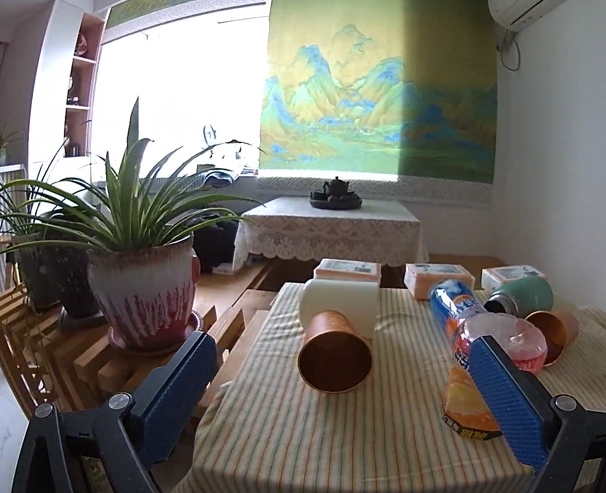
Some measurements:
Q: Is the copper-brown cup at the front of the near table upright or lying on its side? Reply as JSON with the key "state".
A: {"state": "lying on its side"}
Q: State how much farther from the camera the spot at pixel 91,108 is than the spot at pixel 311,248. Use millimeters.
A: Depth difference is 736 millimetres.
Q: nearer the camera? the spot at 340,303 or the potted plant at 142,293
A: The potted plant, it seems.
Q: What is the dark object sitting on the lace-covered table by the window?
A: A teapot on a tray
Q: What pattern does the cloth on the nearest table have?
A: The cloth has a pattern of narrow coloured stripes.
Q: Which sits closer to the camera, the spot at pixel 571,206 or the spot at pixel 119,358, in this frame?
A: The spot at pixel 119,358, I think.
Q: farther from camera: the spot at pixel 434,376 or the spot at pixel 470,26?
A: I'd go with the spot at pixel 470,26.
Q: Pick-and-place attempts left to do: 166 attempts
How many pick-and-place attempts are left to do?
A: There are 166 attempts left to do.
